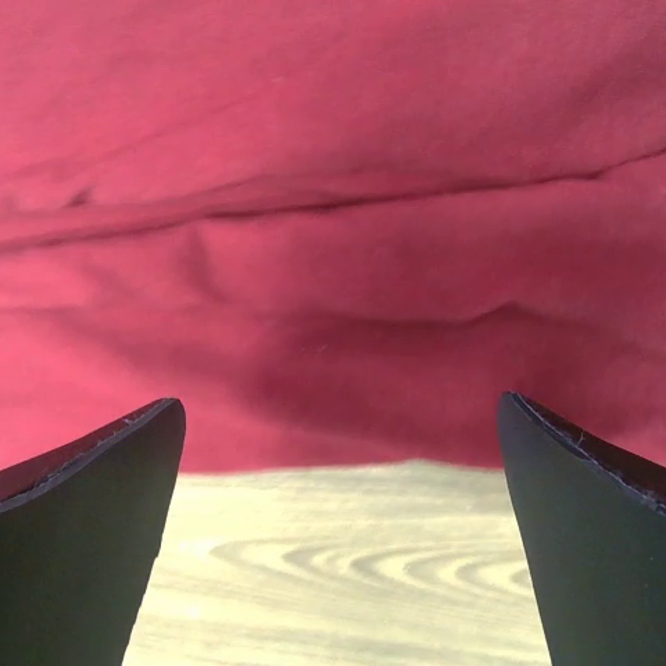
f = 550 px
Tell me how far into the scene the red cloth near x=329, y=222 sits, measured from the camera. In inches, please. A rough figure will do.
6 in
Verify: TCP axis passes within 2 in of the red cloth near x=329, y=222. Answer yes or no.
yes
